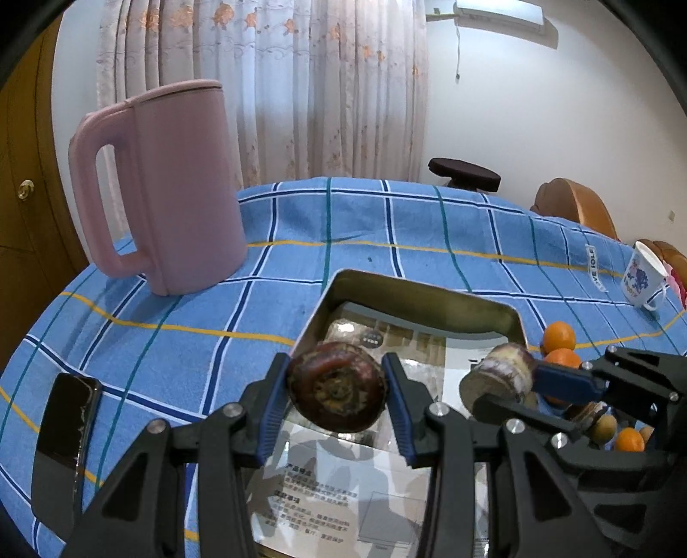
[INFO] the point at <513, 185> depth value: 73 inches.
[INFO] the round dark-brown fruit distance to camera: 4 inches.
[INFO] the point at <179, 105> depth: 6 inches.
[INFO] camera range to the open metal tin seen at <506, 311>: 7 inches.
